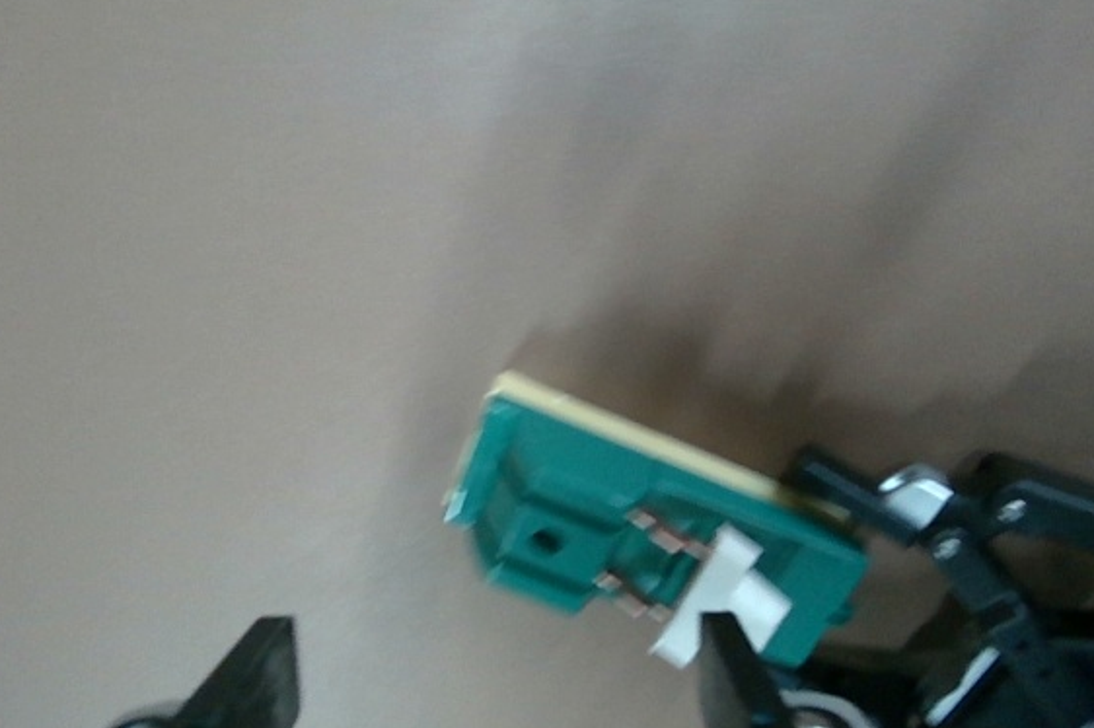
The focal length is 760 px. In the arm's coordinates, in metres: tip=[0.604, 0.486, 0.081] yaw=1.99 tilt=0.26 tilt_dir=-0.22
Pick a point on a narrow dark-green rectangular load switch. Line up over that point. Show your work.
Narrow dark-green rectangular load switch: at (583, 505)
Going straight down, the gripper lands at: (518, 543)
Offset right in the picture ≈ 0.017 m
Offset up in the picture ≈ 0.011 m
Picture right, in the arm's axes = (cos(yaw), sin(yaw)) = (cos(1.99), sin(1.99)) = (-0.407, 0.913)
Picture up, in the arm's axes = (-sin(yaw), cos(yaw)) = (-0.913, -0.407)
Move = offset right × picture right + offset up × picture up = 0.017 × (-0.407, 0.913) + 0.011 × (-0.913, -0.407) = (-0.017, 0.011) m
Goal = tip + move = (0.604, 0.486) + (-0.017, 0.011) = (0.587, 0.497) m
Distance to move = √((-0.017)² + 0.011²) = 0.02025 m
Already lined up (within 0.02 m)? 0.02025 ≥ 0.02, so no
